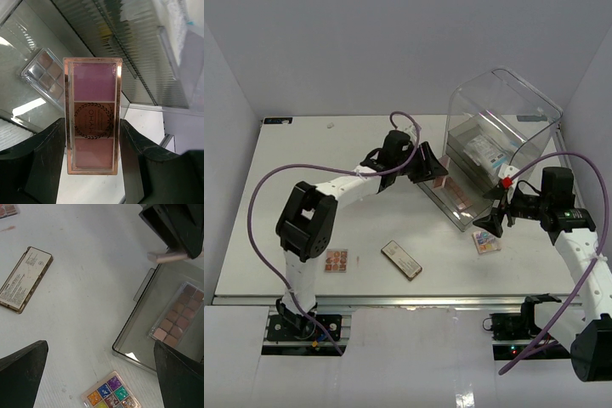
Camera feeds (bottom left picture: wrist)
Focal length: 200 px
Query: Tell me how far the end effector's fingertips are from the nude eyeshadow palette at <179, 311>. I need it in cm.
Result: 24.5 cm
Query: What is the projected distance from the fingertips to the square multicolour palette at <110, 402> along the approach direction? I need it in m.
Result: 0.017 m
